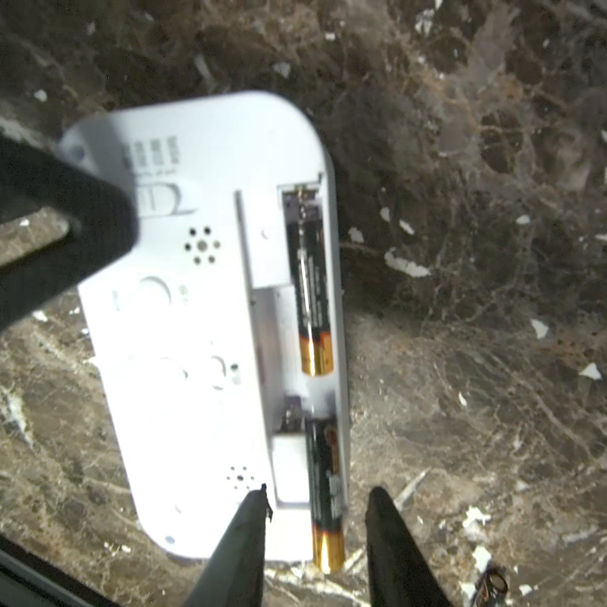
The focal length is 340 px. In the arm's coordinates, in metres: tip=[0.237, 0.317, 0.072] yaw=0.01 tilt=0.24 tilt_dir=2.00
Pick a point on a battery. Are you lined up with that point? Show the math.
Battery: at (320, 426)
Spot straight below the gripper: (317, 476)
Error right in the image: about 0.001 m
Error up in the image: about 0.014 m
Image right, in the arm's axes = (cos(yaw), sin(yaw)) = (cos(0.01), sin(0.01)) = (1.000, 0.010)
Image up, in the arm's axes = (-sin(yaw), cos(yaw)) = (-0.010, 1.000)
Move = error right * image right + error up * image up = 0.001 * (1.000, 0.010) + 0.014 * (-0.010, 1.000) = (0.001, 0.014) m
Goal = tip + move = (0.237, 0.317) + (0.001, 0.014) = (0.238, 0.331) m
Length of the move = sqrt(0.001^2 + 0.014^2) = 0.014 m
Lined up (within 0.02 m)? 0.014 < 0.02, so yes
